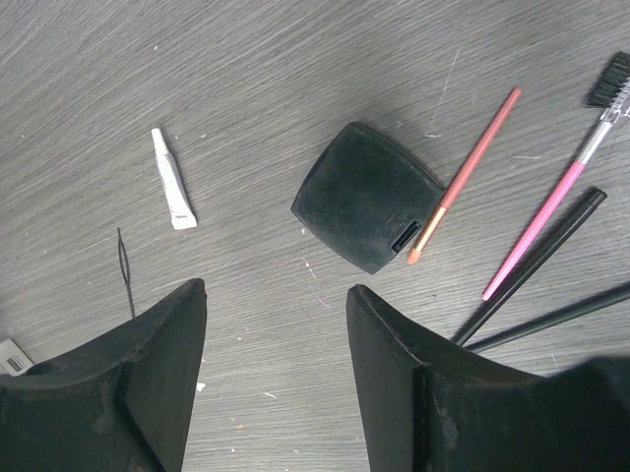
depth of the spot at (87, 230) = 33.7 centimetres.
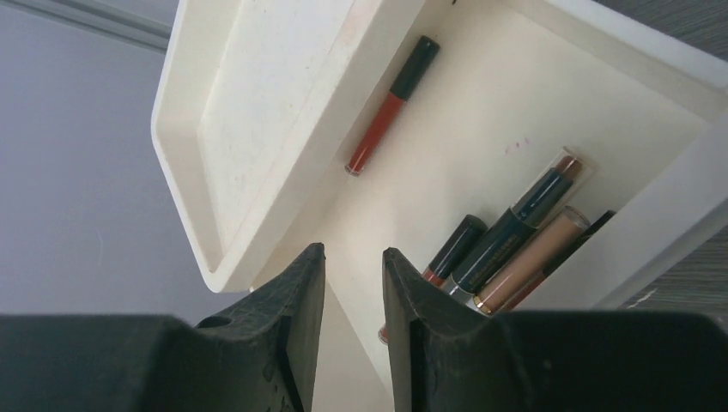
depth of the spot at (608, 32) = 10.4 centimetres.
